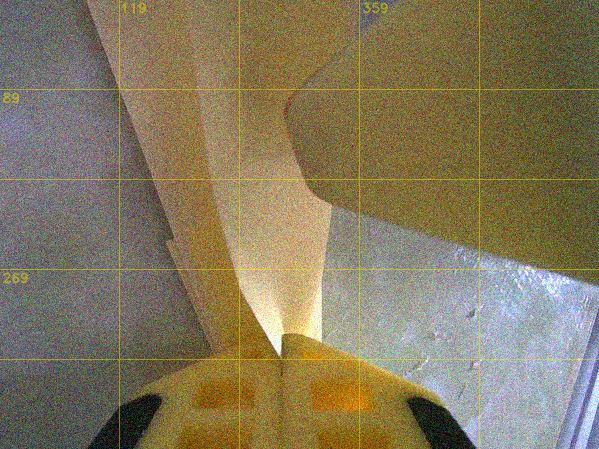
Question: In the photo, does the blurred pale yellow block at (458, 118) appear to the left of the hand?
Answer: nope

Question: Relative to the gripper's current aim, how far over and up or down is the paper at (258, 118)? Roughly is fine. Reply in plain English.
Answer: 0 in left and 2 in up, then it's aligned.

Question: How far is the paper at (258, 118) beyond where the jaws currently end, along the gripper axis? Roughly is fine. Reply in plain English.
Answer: Around 1 in to go.

